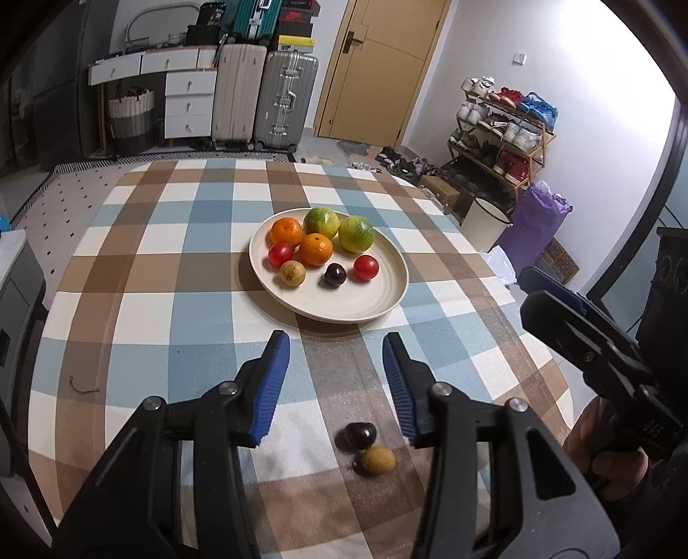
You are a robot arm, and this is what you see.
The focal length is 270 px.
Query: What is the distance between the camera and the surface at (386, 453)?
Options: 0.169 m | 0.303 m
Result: 0.169 m
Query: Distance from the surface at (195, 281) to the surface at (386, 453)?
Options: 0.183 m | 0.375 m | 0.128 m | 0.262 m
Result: 0.262 m
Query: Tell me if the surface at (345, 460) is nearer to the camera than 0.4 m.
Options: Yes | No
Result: Yes
